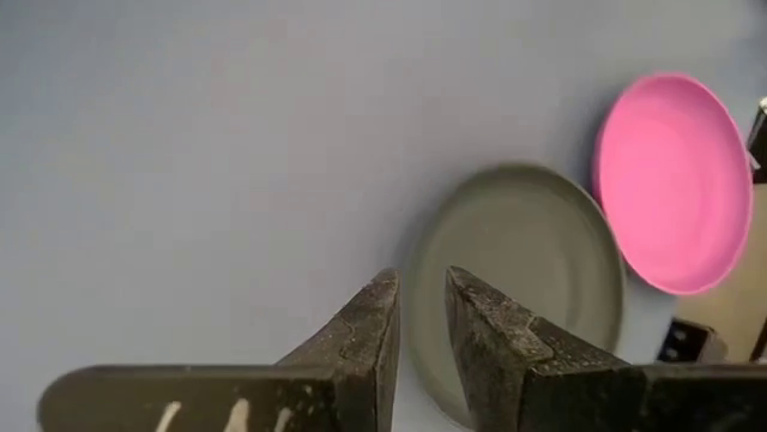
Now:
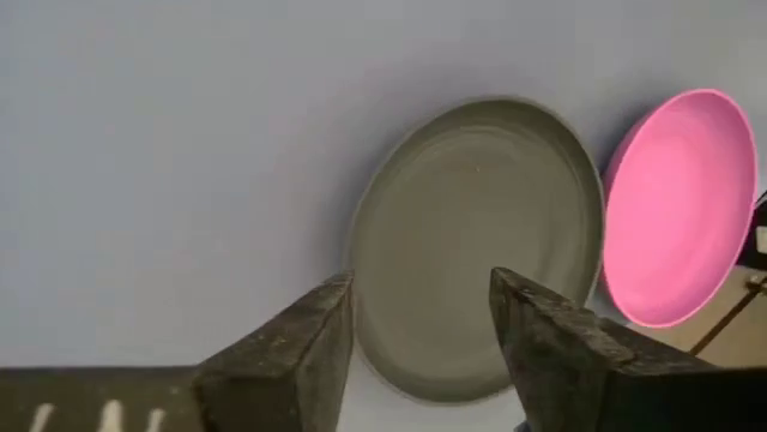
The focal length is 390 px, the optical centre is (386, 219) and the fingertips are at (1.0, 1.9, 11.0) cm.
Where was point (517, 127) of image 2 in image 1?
[515, 183]
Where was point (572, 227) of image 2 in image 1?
[584, 240]
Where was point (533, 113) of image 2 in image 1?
[524, 170]
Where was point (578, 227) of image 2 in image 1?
[589, 239]
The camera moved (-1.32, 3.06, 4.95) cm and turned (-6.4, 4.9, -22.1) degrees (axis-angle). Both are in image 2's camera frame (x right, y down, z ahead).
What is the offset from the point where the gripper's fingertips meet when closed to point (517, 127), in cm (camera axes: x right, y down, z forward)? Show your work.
In image 1: (515, 183)
Lens distortion: small
Without the rotation = (515, 183) rotated by (6.4, -4.9, 22.1) degrees = (493, 185)
Shift in y = 185 - 127 = 58 px
Pixels from centre = 185 - 219 = -34 px
Depth = (focal length · move down - pixels from centre · move ahead) / shift = (390 · 3.06 - (-34) · 4.95) / 58 = (1193.4 - (-168.3)) / 58 = 1361.7 / 58 = 23.5 cm
Right of the camera = (x - centre x) · depth / focal length = (517 - 386) · 23.5 / 390 = 7.9 cm
Down from the camera = (y - centre y) · depth / focal length = (127 - 219) · 23.5 / 390 = -5.5 cm
From the fingertips = (right, down, depth) - fingertips = (7.9, -5.5, 23.5) - (1.0, 1.9, 11.0) = (6.9, -7.4, 12.5) cm
Is that point where the fingertips would close? no
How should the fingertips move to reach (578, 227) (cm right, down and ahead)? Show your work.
In image 1: (589, 239)
Lens distortion: small
Without the rotation = (589, 239) rotated by (6.4, -4.9, 22.1) degrees = (534, 262)
Shift in x = 534 - 578 = -44 px
Pixels from centre = 534 - 386 = 148 px
Depth = (focal length · move right - pixels from centre · move ahead) / shift = (390 · (-1.32) - 148 · 4.95) / (-44) = (-514.8 - 732.6) / (-44) = -1247.4 / (-44) = 28.4 cm
Right of the camera = (x - centre x) · depth / focal length = (578 - 386) · 28.4 / 390 = 14.0 cm
Down from the camera = (y - centre y) · depth / focal length = (227 - 219) · 28.4 / 390 = 0.6 cm
From the fingertips = (right, down, depth) - fingertips = (14.0, 0.6, 28.4) - (1.0, 1.9, 11.0) = (13.0, -1.3, 17.4) cm
Is that point where the fingertips would close? no
